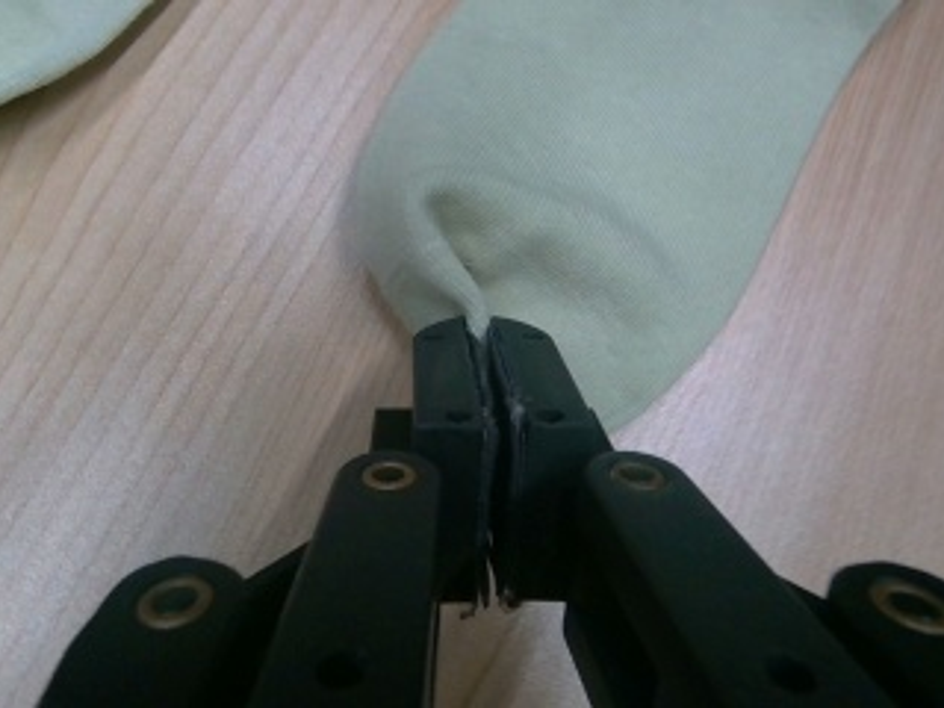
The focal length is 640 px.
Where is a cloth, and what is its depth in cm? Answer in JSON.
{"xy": [579, 166], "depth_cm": 11.0}
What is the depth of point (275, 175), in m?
0.125
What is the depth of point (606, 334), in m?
0.100
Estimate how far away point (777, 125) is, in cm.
13.0
